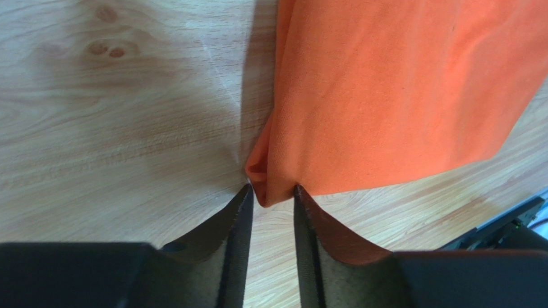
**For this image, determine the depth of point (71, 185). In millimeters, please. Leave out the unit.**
108

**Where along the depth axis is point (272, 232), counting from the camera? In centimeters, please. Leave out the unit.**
18.1

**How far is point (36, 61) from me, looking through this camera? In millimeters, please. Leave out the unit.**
84

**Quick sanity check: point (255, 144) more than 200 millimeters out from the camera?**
Nope

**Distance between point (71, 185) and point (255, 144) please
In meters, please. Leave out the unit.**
0.074

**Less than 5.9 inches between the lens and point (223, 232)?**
Yep

